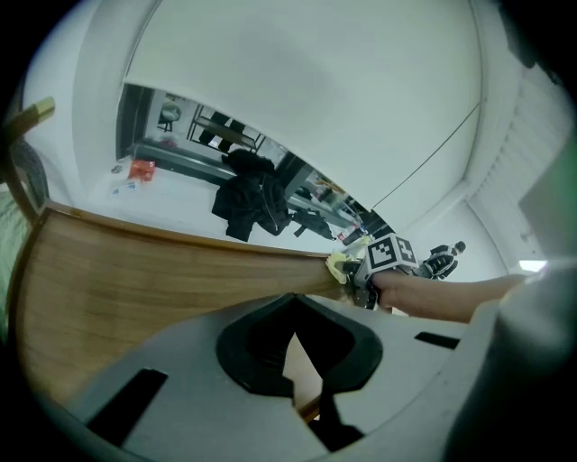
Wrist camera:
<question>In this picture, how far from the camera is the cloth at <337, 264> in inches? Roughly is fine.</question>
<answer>14in</answer>
